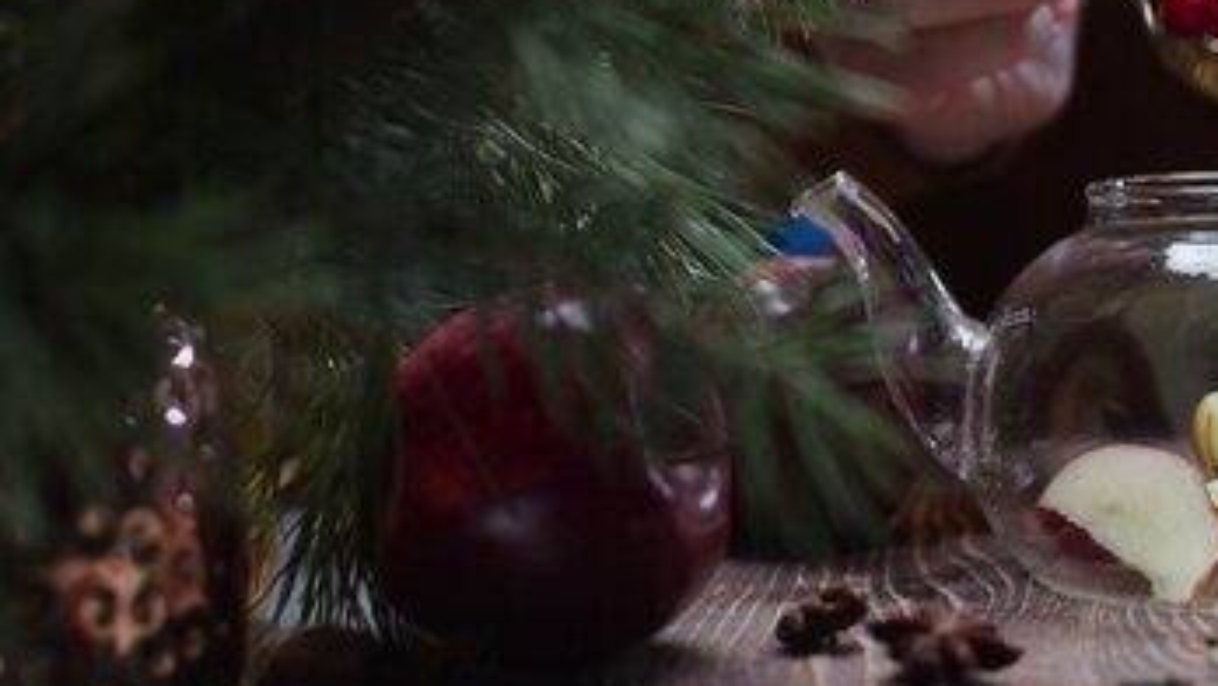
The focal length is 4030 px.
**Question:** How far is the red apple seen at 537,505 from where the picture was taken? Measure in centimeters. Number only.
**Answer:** 80.5

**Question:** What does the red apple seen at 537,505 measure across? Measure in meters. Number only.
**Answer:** 0.071

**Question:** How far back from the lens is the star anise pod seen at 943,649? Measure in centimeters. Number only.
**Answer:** 79.7

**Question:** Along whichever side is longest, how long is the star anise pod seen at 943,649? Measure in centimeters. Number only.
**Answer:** 3.0

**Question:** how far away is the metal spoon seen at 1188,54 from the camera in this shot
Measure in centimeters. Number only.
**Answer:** 102.5

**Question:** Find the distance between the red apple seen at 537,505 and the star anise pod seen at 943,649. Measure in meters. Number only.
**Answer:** 0.086

